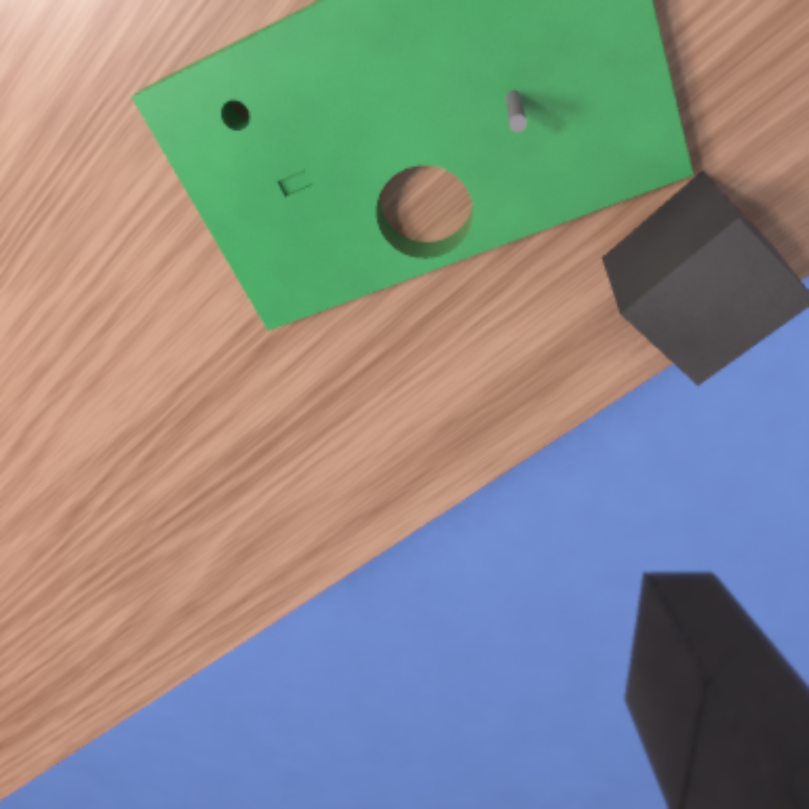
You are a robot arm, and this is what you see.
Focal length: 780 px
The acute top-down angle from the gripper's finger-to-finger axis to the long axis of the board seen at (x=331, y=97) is 25 deg.
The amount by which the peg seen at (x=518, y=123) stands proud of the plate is 3.8 centimeters.
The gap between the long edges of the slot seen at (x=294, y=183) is 0.7 centimeters.
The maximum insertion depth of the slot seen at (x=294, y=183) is 0.4 centimeters.
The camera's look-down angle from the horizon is 55 deg.
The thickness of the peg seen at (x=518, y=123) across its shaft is 0.6 centimeters.
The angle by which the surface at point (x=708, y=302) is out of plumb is 90 deg.
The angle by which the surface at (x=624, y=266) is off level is 90 deg.
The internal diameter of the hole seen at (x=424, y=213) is 4.3 centimeters.
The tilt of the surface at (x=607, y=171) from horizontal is 0 deg.
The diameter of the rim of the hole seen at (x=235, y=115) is 1.3 centimeters.
